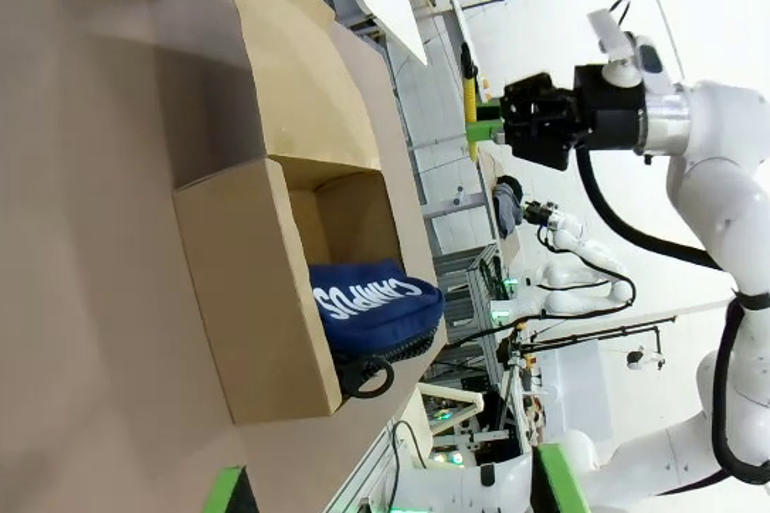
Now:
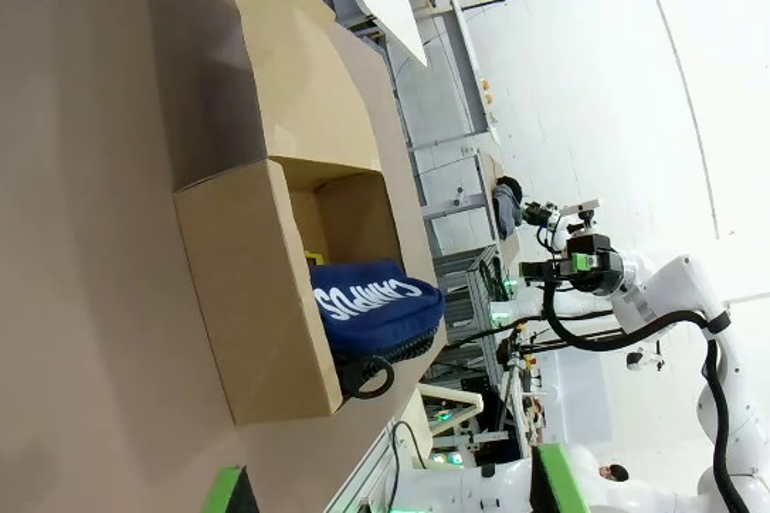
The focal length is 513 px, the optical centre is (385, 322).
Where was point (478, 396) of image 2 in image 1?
[478, 395]
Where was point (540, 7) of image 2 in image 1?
[539, 6]
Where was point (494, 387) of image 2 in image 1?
[494, 386]
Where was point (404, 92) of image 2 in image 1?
[404, 91]
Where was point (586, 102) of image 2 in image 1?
hidden
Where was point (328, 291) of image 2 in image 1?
[327, 290]
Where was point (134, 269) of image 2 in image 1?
[133, 270]
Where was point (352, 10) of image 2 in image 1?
[352, 9]
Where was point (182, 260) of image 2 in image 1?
[181, 260]
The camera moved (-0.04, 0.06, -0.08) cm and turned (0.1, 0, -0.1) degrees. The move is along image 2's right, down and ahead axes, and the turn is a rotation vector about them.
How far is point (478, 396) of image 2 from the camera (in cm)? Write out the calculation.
In image 1: (478, 395)
Lens distortion: small
With the camera's turn undone = (478, 395) rotated by (-0.1, 0, 0.1) degrees = (478, 396)
Parallax in x = 478 − 478 = 0 px, too small to triangulate
Estimated depth ≈ 145.8 cm
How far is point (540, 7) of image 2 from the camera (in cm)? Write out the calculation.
In image 1: (539, 6)
Lens distortion: too large to triangulate
Estimated depth ≈ 348.7 cm
